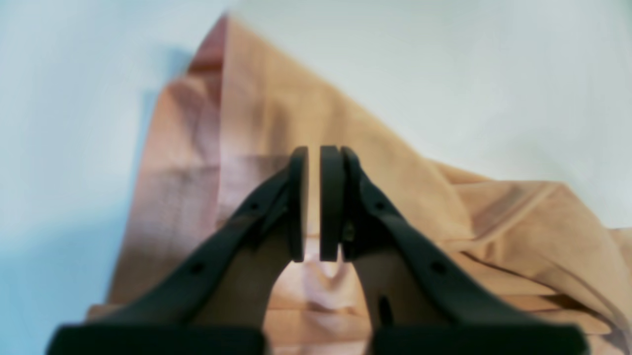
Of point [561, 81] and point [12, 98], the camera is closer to point [12, 98].
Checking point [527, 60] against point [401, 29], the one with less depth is point [401, 29].
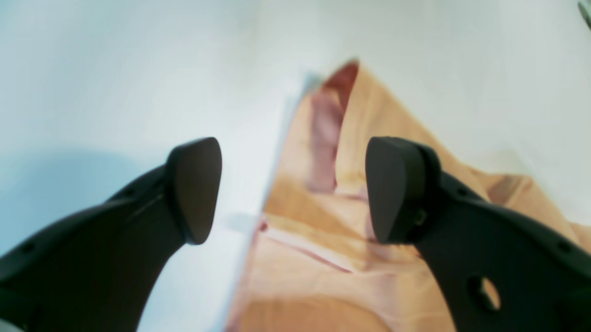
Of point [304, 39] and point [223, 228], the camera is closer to point [223, 228].
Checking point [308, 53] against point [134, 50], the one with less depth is point [134, 50].
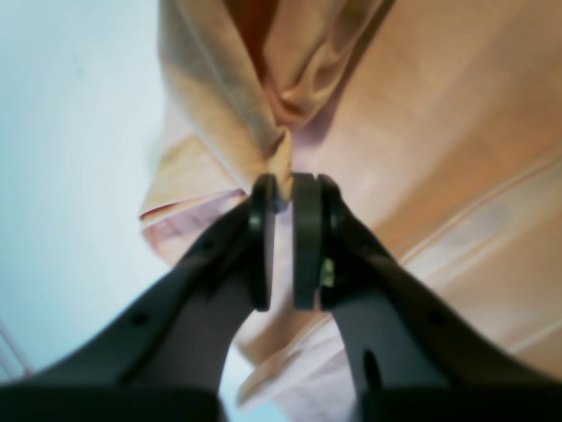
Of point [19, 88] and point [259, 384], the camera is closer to point [259, 384].
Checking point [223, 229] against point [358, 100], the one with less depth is point [223, 229].
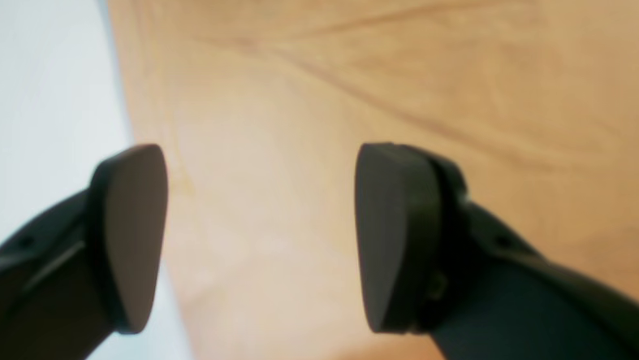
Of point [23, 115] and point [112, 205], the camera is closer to point [112, 205].
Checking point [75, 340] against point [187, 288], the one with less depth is point [75, 340].
